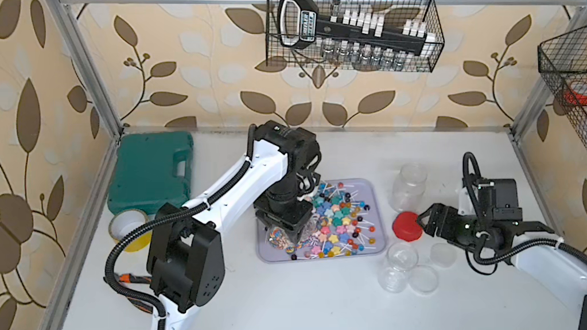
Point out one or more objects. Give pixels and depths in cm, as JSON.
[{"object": "clear jar colourful candies", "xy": [402, 257], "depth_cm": 86.1}, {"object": "clear candy jar", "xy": [408, 187], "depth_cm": 97.5}, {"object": "clear plastic jar lid", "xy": [423, 278], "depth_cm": 95.0}, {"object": "black socket set rail", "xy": [300, 20], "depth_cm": 86.7}]
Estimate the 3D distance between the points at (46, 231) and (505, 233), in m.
0.926
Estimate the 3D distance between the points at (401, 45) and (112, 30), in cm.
68.5
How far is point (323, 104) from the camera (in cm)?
119.9
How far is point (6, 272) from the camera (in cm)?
81.4
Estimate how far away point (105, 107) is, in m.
1.182
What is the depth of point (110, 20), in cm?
99.8
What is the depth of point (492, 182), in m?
0.726
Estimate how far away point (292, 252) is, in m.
0.974
